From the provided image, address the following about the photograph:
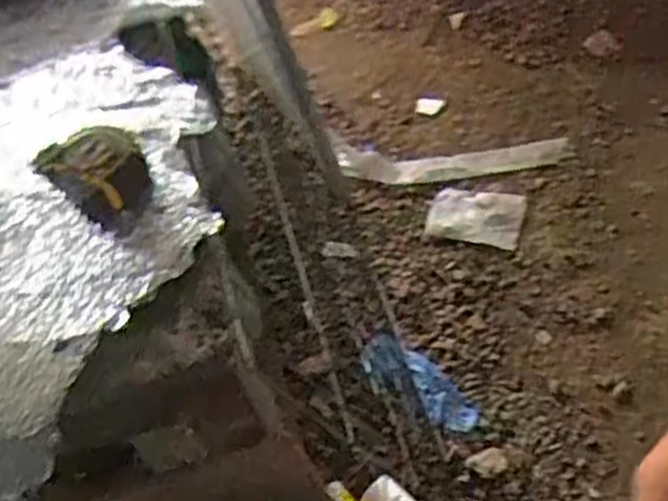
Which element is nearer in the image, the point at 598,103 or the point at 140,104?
the point at 140,104

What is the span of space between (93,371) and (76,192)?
153 millimetres

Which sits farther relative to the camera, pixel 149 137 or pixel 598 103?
pixel 598 103

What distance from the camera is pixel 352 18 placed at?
2.110 metres

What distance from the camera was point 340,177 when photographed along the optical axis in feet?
5.737

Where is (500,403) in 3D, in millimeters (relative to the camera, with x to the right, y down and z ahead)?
(318, 291, 1442)

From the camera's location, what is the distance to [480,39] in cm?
201.6

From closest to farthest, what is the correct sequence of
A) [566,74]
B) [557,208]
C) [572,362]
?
[572,362] < [557,208] < [566,74]

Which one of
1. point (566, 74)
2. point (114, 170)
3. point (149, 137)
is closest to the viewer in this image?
point (114, 170)

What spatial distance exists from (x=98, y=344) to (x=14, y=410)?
69 millimetres

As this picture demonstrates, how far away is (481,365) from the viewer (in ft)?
4.888

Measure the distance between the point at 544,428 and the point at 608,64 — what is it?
1003 millimetres

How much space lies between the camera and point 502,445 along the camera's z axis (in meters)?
1.392

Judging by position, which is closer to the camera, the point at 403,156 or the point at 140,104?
the point at 140,104

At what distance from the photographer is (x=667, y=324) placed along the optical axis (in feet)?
4.975

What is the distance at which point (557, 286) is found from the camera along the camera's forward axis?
1582 mm

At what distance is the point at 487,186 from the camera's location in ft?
5.695

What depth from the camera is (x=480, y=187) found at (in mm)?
1739

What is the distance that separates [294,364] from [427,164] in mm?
593

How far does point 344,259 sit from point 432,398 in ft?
1.238

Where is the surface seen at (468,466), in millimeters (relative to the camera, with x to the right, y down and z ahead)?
(243, 391, 1366)

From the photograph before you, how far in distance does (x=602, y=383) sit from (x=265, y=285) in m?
0.690

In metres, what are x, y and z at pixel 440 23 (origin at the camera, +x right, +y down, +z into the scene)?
(0.285, -0.607, 2.060)
